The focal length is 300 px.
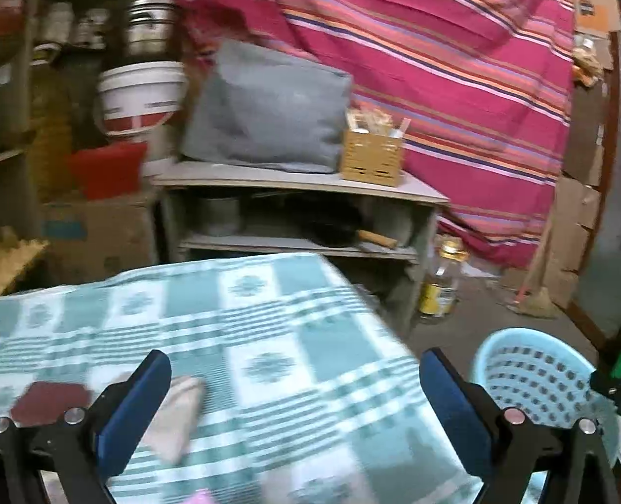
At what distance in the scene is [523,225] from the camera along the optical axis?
4.192 ft

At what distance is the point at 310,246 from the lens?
87.0 cm

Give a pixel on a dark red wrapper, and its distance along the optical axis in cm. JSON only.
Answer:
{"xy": [52, 398], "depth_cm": 18.7}

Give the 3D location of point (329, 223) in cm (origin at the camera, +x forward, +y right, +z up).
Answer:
(86.6, 5.5, 8.2)

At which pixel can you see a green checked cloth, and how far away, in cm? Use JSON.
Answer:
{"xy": [293, 308], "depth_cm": 38.7}

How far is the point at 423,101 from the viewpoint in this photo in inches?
38.56

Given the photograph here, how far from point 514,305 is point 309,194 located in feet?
3.88

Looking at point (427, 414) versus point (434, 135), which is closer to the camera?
point (427, 414)

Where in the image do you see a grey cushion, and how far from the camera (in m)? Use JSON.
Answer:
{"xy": [269, 105], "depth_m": 0.733}

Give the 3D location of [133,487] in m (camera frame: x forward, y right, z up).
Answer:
(0.154, -0.136, -0.183)

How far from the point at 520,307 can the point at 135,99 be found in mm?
1839

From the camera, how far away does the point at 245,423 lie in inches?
9.15

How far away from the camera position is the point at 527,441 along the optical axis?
50 millimetres

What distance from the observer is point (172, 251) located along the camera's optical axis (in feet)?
2.59

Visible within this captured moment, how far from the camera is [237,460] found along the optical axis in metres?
0.20

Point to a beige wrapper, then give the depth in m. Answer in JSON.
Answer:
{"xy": [178, 416], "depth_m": 0.209}

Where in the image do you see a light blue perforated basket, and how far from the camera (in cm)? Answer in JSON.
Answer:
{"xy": [534, 383], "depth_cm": 34.2}

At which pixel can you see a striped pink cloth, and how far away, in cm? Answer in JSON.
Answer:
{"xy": [441, 52], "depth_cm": 91.9}

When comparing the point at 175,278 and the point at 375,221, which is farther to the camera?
the point at 375,221

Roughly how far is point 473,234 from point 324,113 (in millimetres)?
934

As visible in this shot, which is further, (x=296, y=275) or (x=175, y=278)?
(x=296, y=275)

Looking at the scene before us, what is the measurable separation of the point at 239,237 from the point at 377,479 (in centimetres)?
77.6

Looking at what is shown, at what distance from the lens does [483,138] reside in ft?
3.47
